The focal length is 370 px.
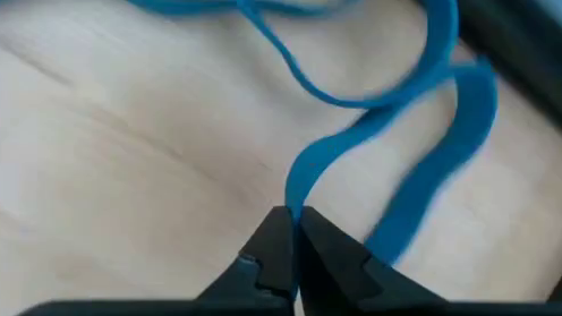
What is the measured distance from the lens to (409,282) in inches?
2.55

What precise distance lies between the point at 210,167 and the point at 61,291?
70mm

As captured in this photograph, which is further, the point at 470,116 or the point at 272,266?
the point at 470,116

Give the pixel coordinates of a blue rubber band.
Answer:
[380,122]

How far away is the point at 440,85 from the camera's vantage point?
166mm

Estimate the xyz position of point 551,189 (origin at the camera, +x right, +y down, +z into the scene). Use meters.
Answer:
(0.131, 0.016, 0.187)

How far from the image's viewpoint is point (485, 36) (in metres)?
0.160

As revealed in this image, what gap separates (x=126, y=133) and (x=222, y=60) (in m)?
0.045

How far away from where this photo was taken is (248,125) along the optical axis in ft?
0.471

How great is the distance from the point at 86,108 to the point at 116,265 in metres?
0.058

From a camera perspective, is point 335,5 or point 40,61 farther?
point 335,5

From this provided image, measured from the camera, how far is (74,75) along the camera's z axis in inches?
4.88

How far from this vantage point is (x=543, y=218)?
0.187 m

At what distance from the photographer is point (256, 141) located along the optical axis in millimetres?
145

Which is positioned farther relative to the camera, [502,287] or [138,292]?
[502,287]

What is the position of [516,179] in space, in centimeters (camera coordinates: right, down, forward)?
(11.1, 1.0, 18.2)

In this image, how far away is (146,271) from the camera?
13.5 centimetres

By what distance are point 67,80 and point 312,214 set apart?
0.314ft
